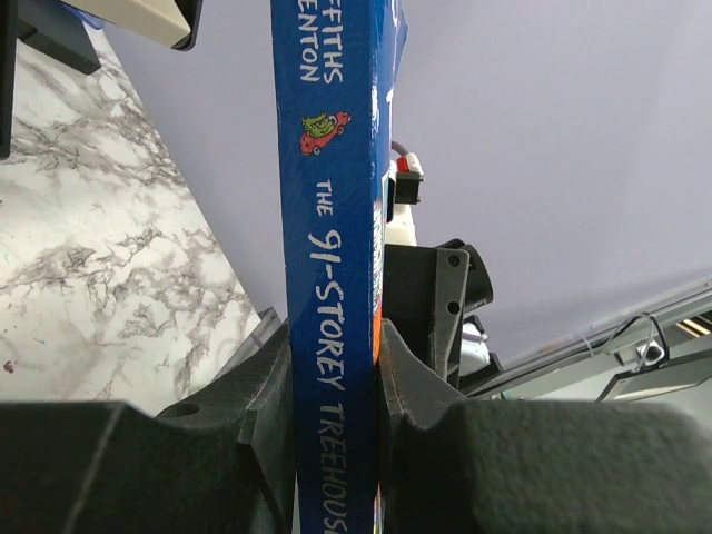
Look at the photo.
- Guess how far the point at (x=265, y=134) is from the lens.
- Around 29.6 in
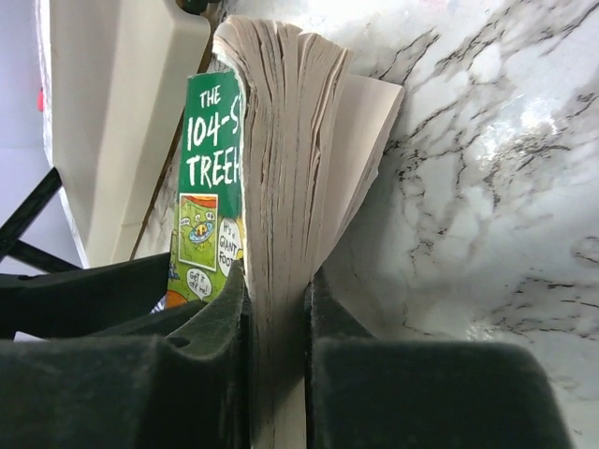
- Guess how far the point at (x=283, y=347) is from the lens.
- Around 4.8 in
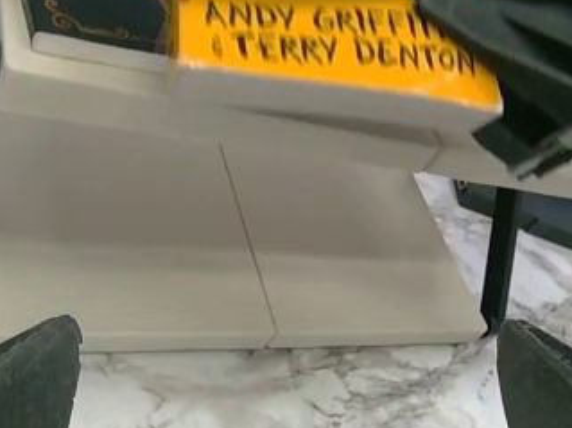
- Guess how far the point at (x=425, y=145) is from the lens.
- Around 15.0 in
